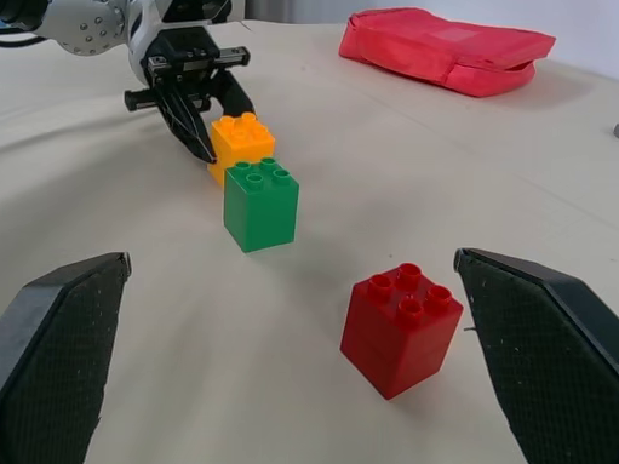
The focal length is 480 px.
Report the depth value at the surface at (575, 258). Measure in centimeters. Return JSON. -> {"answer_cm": 29.5}
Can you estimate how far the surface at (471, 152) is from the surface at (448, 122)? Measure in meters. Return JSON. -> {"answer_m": 0.070}
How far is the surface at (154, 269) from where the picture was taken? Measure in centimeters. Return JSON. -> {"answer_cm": 24.6}
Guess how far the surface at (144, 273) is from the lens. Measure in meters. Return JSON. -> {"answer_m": 0.243}
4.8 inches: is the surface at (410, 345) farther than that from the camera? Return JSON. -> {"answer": true}
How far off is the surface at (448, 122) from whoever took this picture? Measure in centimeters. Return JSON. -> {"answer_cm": 48.0}
